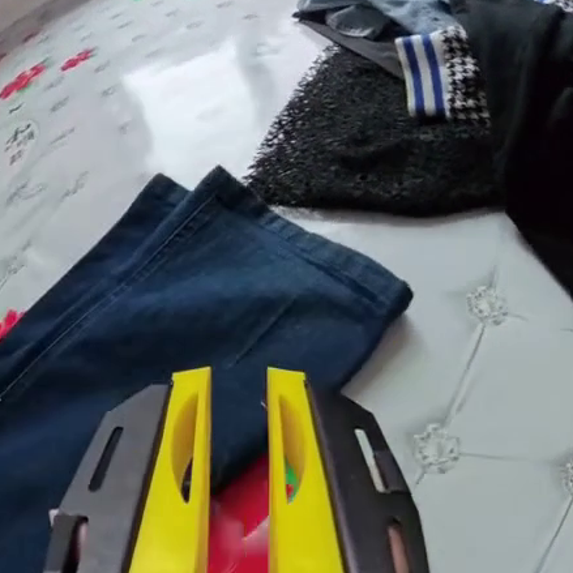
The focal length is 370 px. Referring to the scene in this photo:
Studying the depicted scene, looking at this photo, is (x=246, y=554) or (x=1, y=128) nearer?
(x=246, y=554)

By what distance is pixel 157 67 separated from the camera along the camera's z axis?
1.749 feet

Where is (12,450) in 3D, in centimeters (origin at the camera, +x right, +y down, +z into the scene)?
(-23.0, 12.9, 22.7)

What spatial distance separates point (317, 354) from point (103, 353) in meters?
0.168

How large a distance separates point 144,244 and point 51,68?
705 mm

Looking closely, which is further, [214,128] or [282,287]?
[214,128]

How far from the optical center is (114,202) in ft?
1.211

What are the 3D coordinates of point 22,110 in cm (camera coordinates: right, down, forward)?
(-49.0, -38.8, 58.0)

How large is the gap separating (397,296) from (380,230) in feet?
0.240

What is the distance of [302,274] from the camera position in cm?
28.1

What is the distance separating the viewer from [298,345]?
0.834ft

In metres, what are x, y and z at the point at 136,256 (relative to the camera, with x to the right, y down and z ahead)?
(-0.132, -0.031, 0.312)

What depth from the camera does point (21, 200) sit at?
41.4 centimetres

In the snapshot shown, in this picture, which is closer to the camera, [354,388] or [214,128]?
[354,388]

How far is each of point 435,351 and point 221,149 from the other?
289 mm

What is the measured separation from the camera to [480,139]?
0.311 m

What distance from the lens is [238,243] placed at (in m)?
0.309

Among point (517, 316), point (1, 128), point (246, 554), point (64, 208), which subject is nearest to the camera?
point (246, 554)

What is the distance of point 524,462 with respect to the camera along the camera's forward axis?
8.07 inches

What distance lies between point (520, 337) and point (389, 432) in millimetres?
126

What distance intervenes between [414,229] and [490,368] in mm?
127

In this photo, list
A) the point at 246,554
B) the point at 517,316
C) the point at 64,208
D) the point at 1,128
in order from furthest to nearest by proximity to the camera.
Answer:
the point at 1,128 > the point at 64,208 > the point at 517,316 > the point at 246,554

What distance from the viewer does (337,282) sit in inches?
10.78
